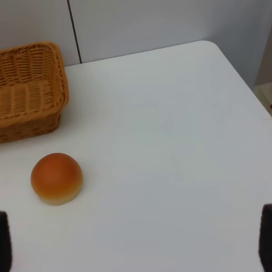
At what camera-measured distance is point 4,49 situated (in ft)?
2.05

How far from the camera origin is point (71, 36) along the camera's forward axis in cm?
66.0

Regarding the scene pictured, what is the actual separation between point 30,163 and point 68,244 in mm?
156

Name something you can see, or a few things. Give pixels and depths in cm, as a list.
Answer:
- peach [56, 178]: 43.3 cm

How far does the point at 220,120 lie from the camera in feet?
1.83

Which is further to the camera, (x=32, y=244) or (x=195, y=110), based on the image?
(x=195, y=110)

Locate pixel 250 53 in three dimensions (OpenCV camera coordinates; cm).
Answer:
(26.6, -19.1, 81.8)

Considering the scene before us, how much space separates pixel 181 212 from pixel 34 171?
199 mm

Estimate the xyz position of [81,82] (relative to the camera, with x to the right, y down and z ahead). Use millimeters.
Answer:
(-107, -105, 664)

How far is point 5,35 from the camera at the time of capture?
623 mm

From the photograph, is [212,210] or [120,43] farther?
[120,43]

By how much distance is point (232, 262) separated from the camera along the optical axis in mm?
390

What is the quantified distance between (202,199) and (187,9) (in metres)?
0.41

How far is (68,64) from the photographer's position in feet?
2.31

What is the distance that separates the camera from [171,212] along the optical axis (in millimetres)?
440

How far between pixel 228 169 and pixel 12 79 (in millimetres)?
431

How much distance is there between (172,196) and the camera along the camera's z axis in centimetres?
45.8
